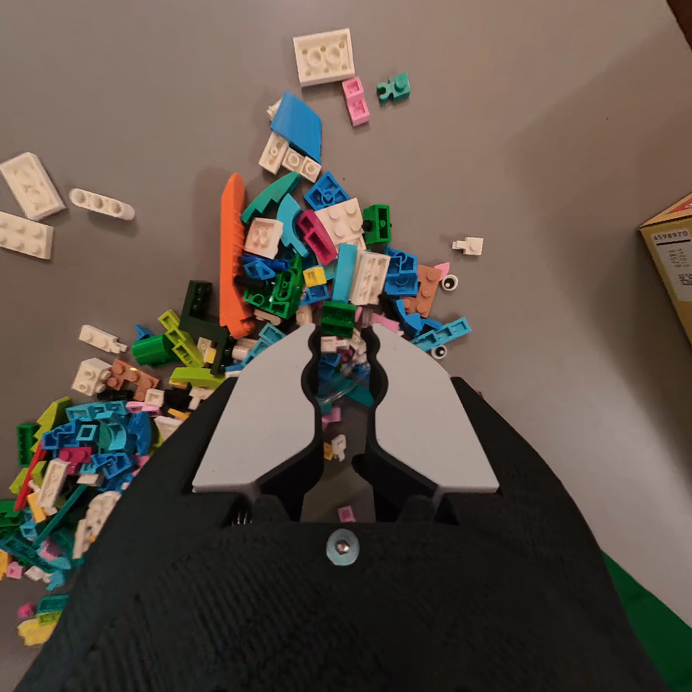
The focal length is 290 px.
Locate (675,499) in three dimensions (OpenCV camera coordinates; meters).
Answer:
(0.200, 0.093, 0.176)

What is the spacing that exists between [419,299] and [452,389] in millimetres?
63

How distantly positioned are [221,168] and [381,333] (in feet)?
0.36

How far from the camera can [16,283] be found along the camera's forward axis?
0.15 meters

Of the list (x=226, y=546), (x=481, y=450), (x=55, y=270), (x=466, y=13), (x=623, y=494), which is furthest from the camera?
(x=623, y=494)

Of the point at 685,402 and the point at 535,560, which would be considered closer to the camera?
the point at 535,560

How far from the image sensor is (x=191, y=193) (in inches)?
5.44

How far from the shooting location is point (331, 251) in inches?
5.12

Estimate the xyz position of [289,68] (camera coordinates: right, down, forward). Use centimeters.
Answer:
(-2.5, -12.2, 12.8)

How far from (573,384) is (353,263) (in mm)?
138

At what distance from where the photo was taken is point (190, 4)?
0.403 ft

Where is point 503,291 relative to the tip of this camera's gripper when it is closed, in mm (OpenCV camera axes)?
(81, -20, 5)

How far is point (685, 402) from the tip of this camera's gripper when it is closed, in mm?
195

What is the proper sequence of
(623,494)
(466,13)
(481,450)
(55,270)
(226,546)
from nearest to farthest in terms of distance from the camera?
(226,546)
(481,450)
(466,13)
(55,270)
(623,494)

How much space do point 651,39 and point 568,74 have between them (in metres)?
0.04

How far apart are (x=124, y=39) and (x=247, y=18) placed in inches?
2.12

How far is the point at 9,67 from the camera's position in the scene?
12.7 centimetres

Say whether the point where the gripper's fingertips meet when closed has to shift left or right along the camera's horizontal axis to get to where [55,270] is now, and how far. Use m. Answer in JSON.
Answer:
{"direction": "left", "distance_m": 0.144}

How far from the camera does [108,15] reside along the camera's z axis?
123 millimetres

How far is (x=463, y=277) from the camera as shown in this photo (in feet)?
0.48

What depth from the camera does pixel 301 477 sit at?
0.07m

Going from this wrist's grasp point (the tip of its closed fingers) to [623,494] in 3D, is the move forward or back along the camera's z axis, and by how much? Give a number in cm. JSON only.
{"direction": "forward", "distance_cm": 3.0}

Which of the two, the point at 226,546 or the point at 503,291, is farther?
the point at 503,291

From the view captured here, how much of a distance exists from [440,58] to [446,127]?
0.089ft

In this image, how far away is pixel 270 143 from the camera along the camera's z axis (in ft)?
0.43

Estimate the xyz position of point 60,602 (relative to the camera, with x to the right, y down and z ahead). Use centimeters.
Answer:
(-17.8, 15.9, 18.0)

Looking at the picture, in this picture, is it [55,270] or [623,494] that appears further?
[623,494]
